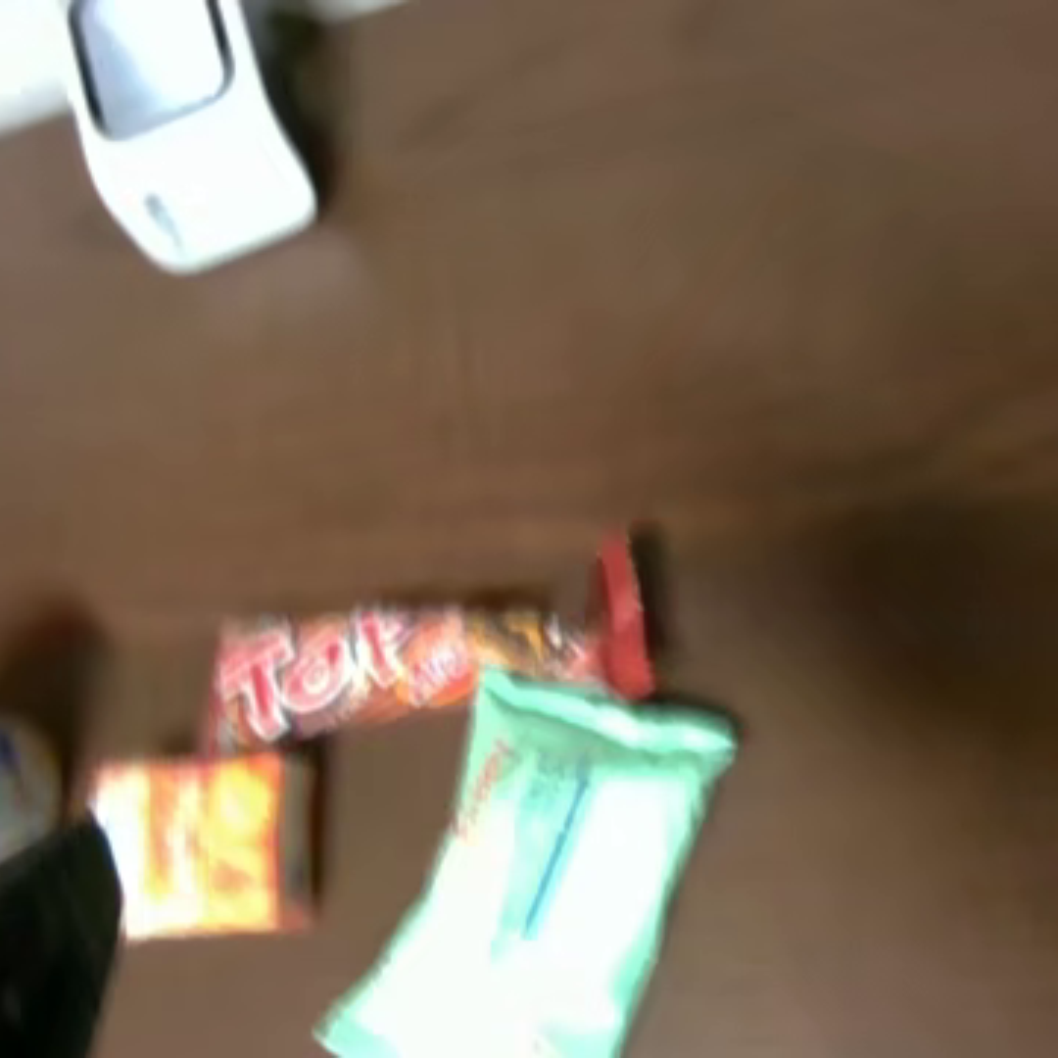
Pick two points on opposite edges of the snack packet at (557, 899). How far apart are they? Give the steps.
Actual size ≈ 6.9 cm
Opposite edges: (442, 852), (660, 941)
Size in the image = √((660 − 442)² + (941 − 852)²) = 235 px
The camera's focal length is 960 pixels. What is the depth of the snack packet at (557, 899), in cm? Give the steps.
Distance = focal length × actual size / size in the image = 960 × 6.9 / 235 = 28.2 cm
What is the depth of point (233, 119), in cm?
38.7
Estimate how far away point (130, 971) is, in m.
0.324
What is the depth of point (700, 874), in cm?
28.7
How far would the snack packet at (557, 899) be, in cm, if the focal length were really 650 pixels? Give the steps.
Distance = focal length × actual size / size in the image = 650 × 6.9 / 235 = 19.1 cm
